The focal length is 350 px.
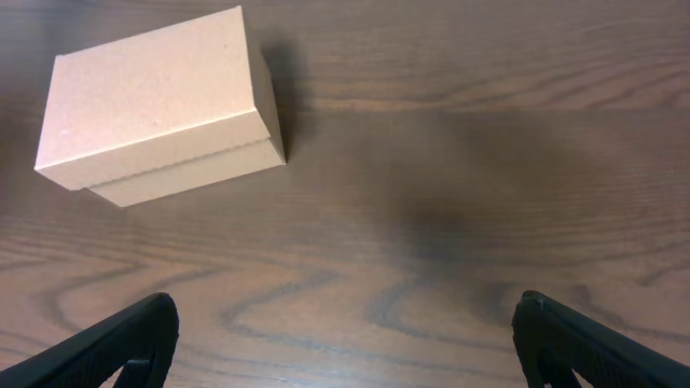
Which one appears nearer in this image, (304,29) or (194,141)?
(194,141)

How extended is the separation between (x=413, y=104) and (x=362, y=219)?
0.144 meters

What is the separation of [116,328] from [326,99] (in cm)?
36.1

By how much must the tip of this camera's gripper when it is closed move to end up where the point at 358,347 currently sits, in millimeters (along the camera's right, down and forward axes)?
(14, 97, 202)

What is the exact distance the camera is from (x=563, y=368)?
0.077 meters

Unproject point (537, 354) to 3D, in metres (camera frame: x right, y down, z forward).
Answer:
(0.047, 0.039, 0.083)

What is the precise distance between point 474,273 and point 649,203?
171 millimetres

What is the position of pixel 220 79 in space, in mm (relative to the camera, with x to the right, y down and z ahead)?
(-105, -98, 303)

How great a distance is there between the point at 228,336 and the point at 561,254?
30.5 centimetres

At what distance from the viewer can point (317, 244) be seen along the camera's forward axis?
1.109 ft

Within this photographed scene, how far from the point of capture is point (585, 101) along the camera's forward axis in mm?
360

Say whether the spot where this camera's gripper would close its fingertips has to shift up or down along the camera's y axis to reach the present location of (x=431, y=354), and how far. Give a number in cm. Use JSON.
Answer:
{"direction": "down", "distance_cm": 9.9}

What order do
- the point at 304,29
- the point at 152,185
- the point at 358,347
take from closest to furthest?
the point at 358,347 < the point at 152,185 < the point at 304,29

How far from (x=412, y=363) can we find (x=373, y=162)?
191 mm

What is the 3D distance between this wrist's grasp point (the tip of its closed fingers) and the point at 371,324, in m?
0.224

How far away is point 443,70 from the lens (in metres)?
0.399

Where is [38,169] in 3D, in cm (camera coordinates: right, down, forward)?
(-25.7, -1.9, 29.3)

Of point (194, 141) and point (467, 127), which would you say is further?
point (467, 127)

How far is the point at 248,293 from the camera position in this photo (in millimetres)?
328

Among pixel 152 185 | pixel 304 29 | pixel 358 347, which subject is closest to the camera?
pixel 358 347

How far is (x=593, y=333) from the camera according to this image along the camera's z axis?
7.0cm

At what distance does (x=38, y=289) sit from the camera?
1.173ft

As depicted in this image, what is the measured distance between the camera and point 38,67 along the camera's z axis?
494 mm

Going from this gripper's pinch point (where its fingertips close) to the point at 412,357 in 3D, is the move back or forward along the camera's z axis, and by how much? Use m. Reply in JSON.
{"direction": "forward", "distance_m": 0.194}

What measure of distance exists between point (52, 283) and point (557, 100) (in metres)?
0.560

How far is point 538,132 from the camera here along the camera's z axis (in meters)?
0.353

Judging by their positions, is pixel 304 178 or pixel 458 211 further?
pixel 304 178
